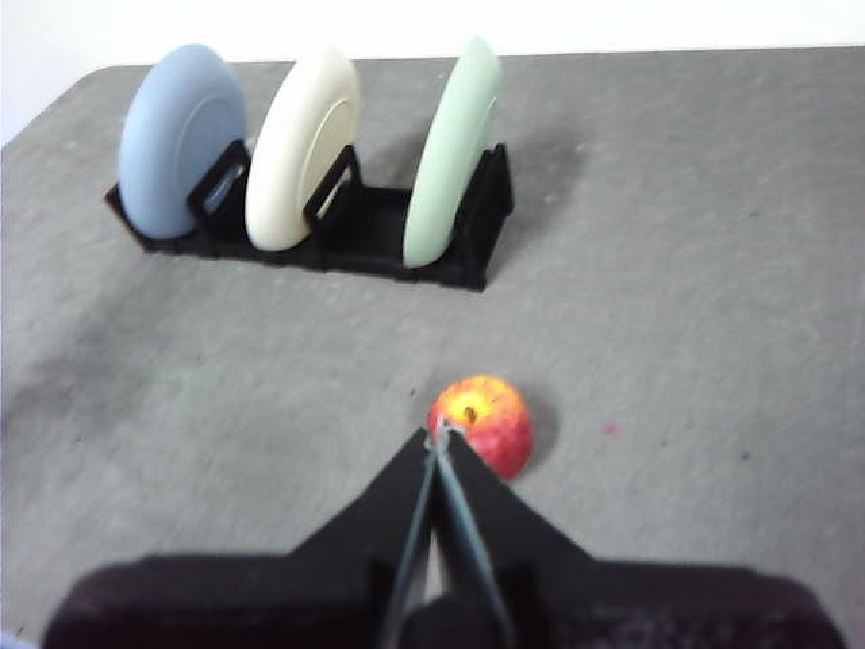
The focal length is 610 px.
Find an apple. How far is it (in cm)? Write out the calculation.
Pixel: (483, 422)
Edges: (442, 391), (532, 447)
Span in the image = sqrt((532 - 442)**2 + (447 - 391)**2) = 106 px
Actual span ~ 7.2 cm
Depth = focal length * actual span / span in the image = 610 * 7.2 / 106 = 41.4 cm
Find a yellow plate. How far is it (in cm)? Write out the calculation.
Pixel: (304, 146)
Edges: (254, 243), (344, 56)
Span in the image = sqrt((344 - 254)**2 + (243 - 56)**2) = 208 px
Actual span ~ 18.0 cm
Depth = focal length * actual span / span in the image = 610 * 18.0 / 208 = 52.8 cm
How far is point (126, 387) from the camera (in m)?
0.568
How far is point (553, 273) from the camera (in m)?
0.553
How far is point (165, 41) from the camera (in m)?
0.948
